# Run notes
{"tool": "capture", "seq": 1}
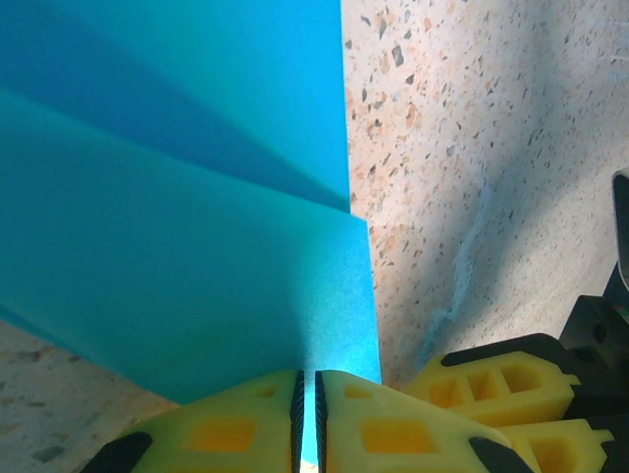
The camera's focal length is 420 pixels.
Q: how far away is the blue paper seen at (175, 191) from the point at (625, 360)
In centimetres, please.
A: The straight-line distance between the point at (625, 360) and the blue paper seen at (175, 191) is 14.5 centimetres.
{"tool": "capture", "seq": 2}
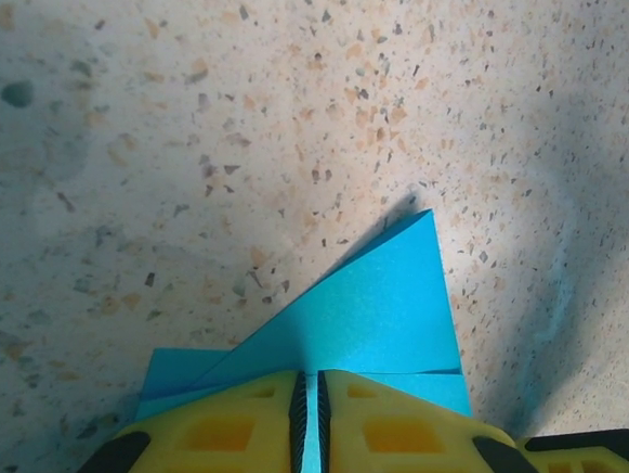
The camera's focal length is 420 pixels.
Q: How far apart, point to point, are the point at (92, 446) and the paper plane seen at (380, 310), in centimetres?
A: The vector from the point at (92, 446) to the paper plane seen at (380, 310) has a length of 6.5 centimetres.
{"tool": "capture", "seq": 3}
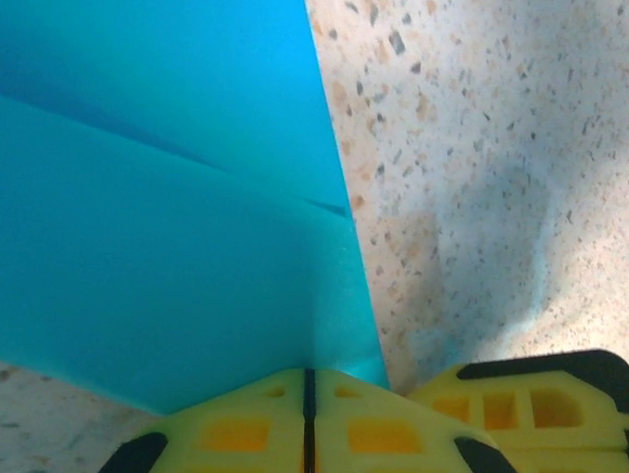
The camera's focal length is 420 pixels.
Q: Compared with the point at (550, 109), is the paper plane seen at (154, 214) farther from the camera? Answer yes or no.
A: no
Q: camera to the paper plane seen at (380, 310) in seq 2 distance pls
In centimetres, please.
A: The camera depth at the paper plane seen at (380, 310) in seq 2 is 10.3 centimetres.
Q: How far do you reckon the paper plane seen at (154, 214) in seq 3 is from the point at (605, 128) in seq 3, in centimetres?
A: The vector from the paper plane seen at (154, 214) in seq 3 to the point at (605, 128) in seq 3 has a length of 16.6 centimetres.
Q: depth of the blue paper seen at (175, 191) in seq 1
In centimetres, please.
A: The distance between the lens and the blue paper seen at (175, 191) in seq 1 is 5.9 centimetres.
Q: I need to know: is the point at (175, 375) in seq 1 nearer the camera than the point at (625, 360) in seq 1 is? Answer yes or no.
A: yes
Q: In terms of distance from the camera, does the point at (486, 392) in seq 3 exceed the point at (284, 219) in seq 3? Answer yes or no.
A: yes
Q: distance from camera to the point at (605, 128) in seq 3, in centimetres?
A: The point at (605, 128) in seq 3 sits 15.6 centimetres from the camera.
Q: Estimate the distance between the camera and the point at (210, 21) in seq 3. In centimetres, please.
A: The camera sees the point at (210, 21) in seq 3 at a depth of 6.0 centimetres.
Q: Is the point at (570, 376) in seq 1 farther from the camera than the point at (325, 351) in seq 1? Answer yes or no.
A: yes
